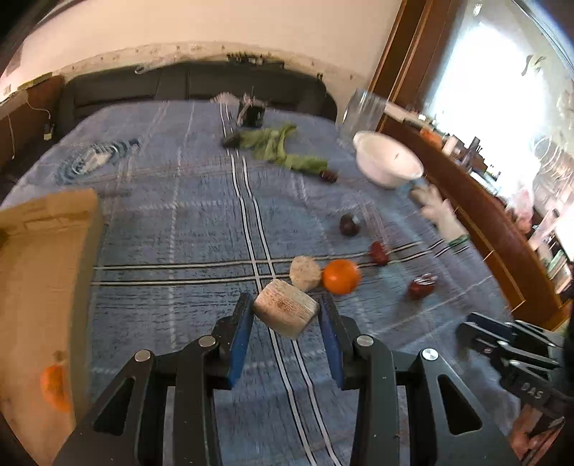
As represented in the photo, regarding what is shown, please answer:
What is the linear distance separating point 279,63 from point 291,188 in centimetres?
126.5

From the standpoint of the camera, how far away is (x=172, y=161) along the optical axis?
25.8 centimetres

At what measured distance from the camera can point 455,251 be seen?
307mm

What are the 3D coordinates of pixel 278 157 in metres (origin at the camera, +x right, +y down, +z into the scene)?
(-0.010, -0.126, 0.315)

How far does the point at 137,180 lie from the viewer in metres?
0.217

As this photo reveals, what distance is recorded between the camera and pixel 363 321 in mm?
176

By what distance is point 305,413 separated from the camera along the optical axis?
0.371 feet

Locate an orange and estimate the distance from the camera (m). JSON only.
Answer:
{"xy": [340, 276], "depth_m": 0.178}

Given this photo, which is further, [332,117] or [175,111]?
[332,117]

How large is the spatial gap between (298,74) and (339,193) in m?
1.176

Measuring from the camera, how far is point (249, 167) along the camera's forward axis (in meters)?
0.286

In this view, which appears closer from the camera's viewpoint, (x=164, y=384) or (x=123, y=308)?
(x=164, y=384)

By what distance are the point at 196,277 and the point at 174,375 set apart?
0.108m

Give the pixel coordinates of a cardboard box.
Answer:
(42, 272)

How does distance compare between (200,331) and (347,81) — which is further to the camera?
(347,81)

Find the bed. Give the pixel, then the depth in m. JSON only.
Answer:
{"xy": [179, 222], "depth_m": 0.195}

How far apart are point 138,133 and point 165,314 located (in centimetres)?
35.5

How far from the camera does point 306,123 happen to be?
51.2cm

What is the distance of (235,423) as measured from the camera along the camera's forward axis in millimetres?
99

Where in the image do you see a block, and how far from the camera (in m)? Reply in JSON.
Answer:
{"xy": [305, 273], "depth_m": 0.179}

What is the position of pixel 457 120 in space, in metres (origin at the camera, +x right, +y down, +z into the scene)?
(0.829, -0.586, 0.702)
